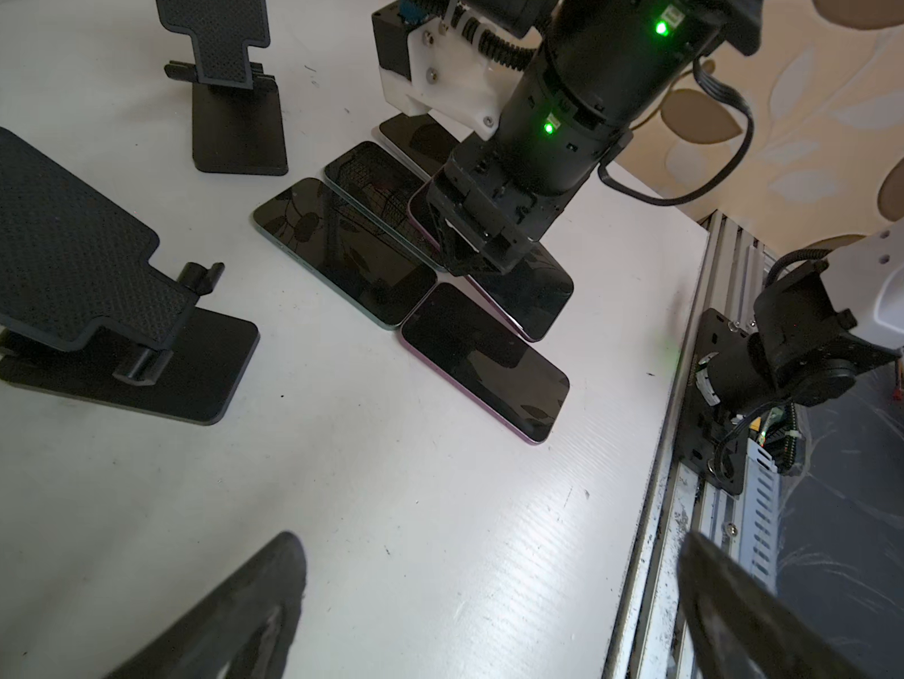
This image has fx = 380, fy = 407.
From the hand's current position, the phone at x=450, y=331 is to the left.
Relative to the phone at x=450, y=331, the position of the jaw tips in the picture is lower.
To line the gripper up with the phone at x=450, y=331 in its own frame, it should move 0.03 metres left and 0.05 metres down.
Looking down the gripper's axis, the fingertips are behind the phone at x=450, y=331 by 0.23 metres.
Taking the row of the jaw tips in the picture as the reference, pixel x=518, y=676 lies below it.
